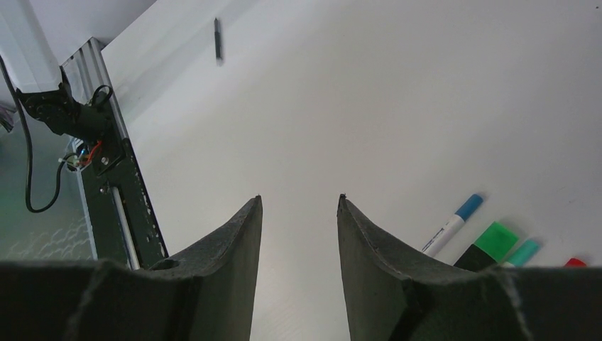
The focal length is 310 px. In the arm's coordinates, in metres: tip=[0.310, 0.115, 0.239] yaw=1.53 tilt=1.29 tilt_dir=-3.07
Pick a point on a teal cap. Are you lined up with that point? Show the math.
Teal cap: pixel (527, 250)
Spot straight below the gripper: (372, 253)
Error right in the image ~ 0.150 m
Error up in the image ~ -0.004 m
Image right, in the arm's axes = (cos(yaw), sin(yaw)) = (cos(1.53), sin(1.53)) = (0.041, 0.999)
Image up, in the arm's axes = (-sin(yaw), cos(yaw)) = (-0.999, 0.041)
Move = error right * image right + error up * image up = 0.150 * (0.041, 0.999) + (-0.004) * (-0.999, 0.041) = (0.010, 0.150) m
Goal = tip + move = (0.310, 0.115) + (0.010, 0.150) = (0.320, 0.265) m
Length of the move = sqrt(0.010**2 + 0.150**2) = 0.150 m
Lined up (within 0.02 m)? 0.150 >= 0.02, so no
